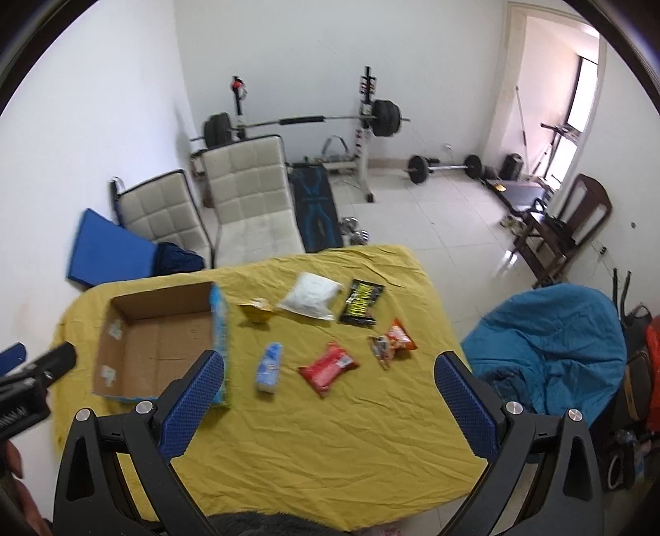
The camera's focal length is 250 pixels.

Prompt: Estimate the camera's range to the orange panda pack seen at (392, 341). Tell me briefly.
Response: Estimated at 503 millimeters.

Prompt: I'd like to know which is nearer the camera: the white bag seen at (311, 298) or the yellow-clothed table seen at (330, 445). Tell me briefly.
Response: Should be the yellow-clothed table.

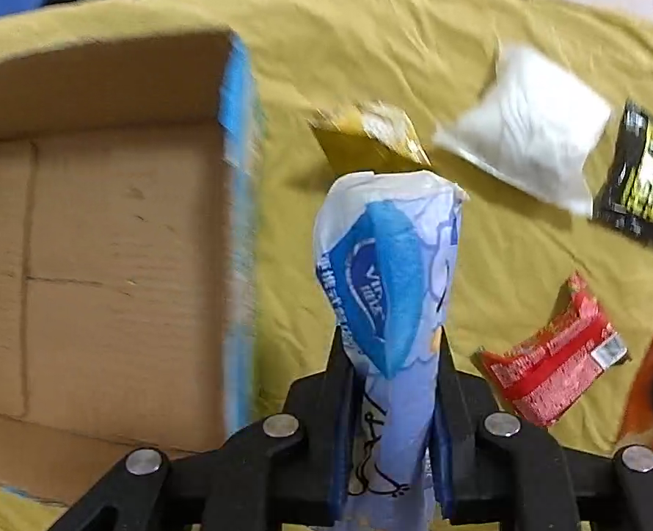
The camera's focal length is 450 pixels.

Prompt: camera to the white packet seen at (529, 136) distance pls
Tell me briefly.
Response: Roughly 275 millimeters from the viewpoint.

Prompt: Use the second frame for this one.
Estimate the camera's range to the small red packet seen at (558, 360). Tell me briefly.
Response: Roughly 276 millimeters from the viewpoint.

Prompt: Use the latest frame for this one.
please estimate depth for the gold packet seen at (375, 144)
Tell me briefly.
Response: 264 millimeters from the camera.

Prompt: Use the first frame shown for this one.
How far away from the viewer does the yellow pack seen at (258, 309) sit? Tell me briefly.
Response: 542 millimeters from the camera.

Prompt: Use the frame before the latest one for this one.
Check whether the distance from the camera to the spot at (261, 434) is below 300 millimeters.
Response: nope

